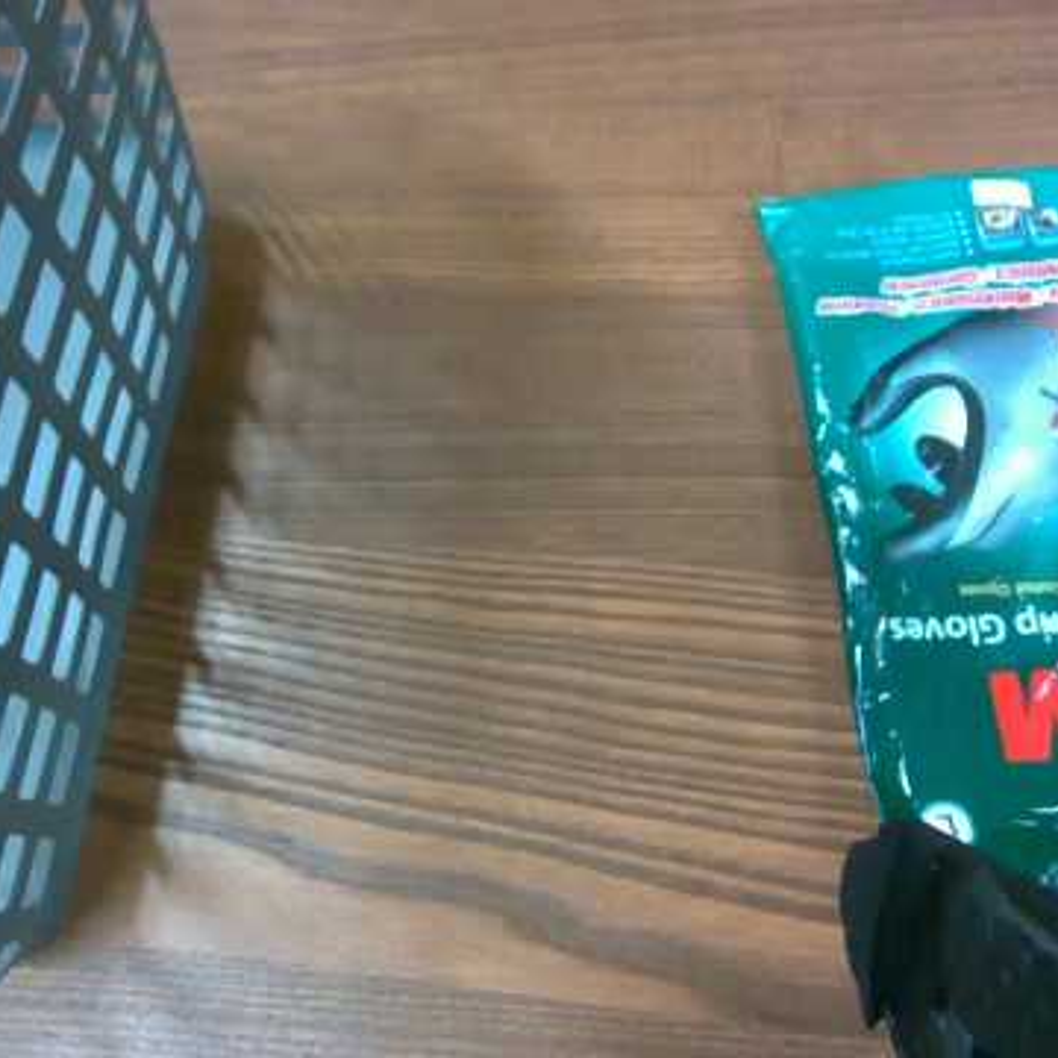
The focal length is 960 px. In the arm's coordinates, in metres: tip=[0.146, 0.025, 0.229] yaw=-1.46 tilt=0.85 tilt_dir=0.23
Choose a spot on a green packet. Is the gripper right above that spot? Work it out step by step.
Green packet: pixel (1044, 530)
Going straight down, the gripper lands at: (505, 902)
Gap right in the picture ≈ 0.189 m
Gap up in the picture ≈ 0.120 m
Picture right, in the arm's axes = (cos(yaw), sin(yaw)) = (cos(-1.46), sin(-1.46)) = (0.111, -0.994)
Picture up, in the arm's axes = (-sin(yaw), cos(yaw)) = (0.994, 0.111)
Move = gap right * picture right + gap up * picture up = 0.189 * (0.111, -0.994) + 0.120 * (0.994, 0.111) = (0.140, -0.175) m
Target = tip + move = (0.146, 0.025) + (0.140, -0.175) = (0.286, -0.150) m
Length of the move = sqrt(0.140^2 + (-0.175)^2) = 0.224 m
Lined up (within 0.02 m)? 0.224 >= 0.02, so no
